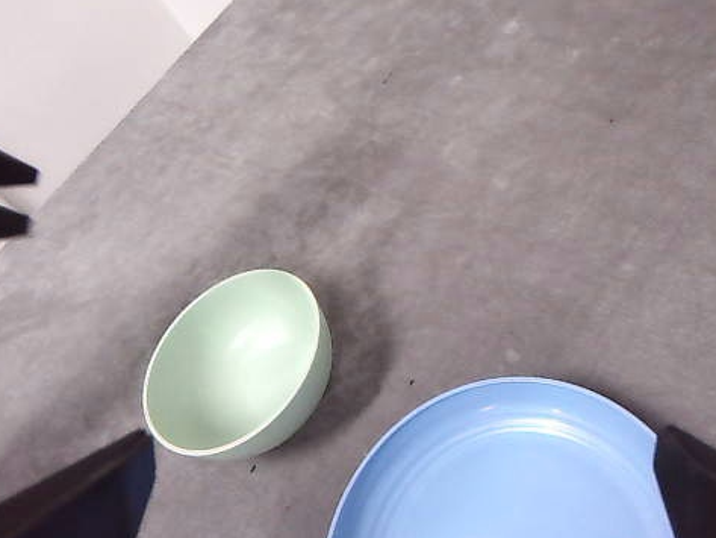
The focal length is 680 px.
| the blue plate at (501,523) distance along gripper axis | 19.0 cm |
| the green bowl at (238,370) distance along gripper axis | 34.5 cm |
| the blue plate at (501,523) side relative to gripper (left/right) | Right |
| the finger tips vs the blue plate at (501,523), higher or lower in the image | Higher |
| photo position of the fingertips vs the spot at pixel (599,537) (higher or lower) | Higher |
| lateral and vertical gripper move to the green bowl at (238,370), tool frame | Left by 12.3 cm; down by 16.9 cm |
